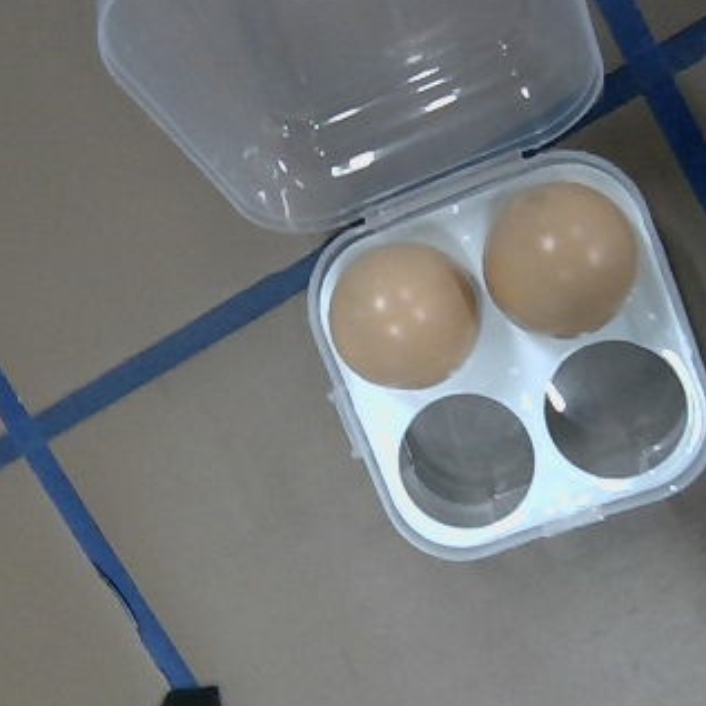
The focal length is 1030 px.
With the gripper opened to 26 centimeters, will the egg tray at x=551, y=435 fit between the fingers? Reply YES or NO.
YES.
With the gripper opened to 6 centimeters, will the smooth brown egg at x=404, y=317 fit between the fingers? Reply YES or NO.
YES.
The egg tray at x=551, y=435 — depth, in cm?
30.1 centimeters.
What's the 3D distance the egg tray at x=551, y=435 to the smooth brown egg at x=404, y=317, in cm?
6.2 centimeters.
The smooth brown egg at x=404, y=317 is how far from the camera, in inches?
10.6 inches.
